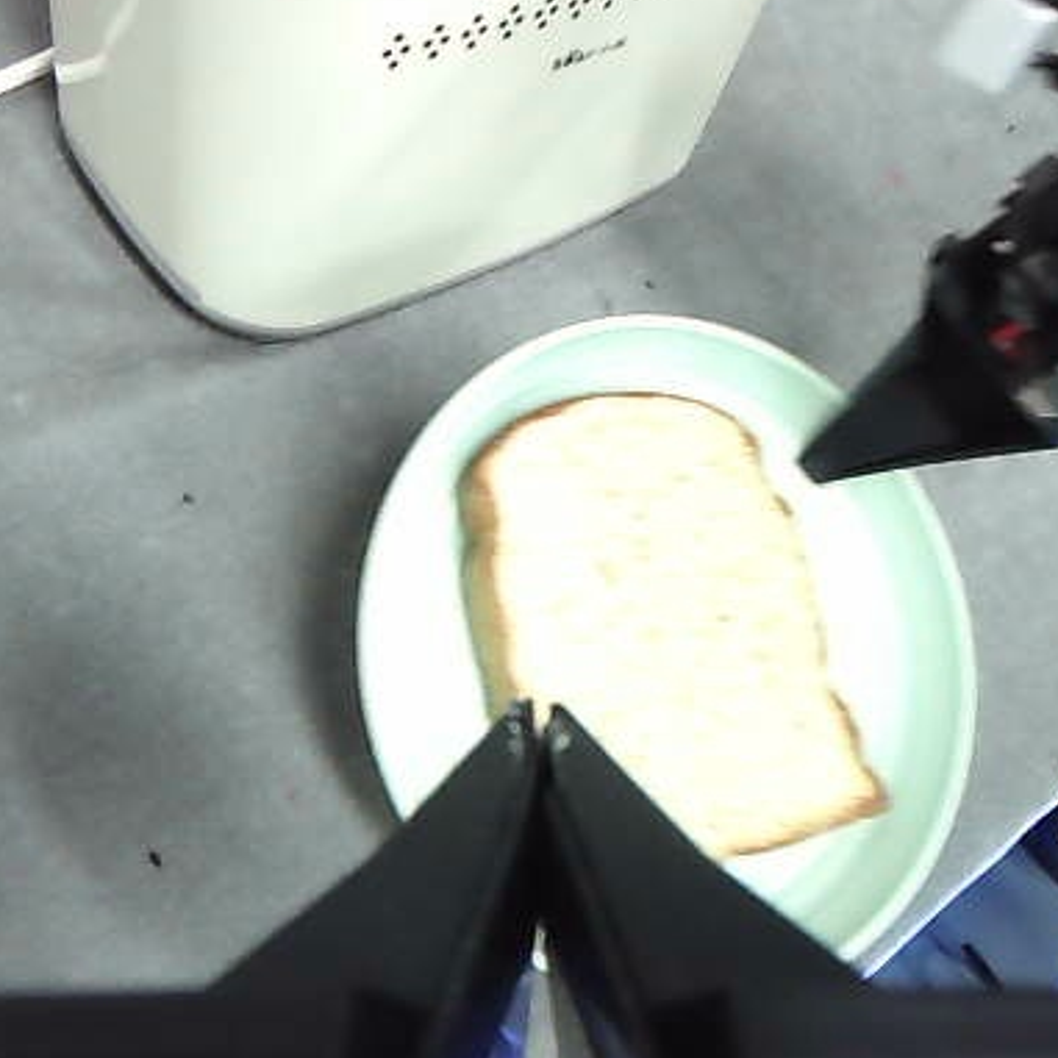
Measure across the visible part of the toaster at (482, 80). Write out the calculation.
True span ~ 24.9 cm
Edge pixels: (56, 80), (728, 80)
Span in pixels = 728 - 56 = 672 px
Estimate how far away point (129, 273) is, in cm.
47.6
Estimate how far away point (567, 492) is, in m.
0.41
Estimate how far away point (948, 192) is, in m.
0.61
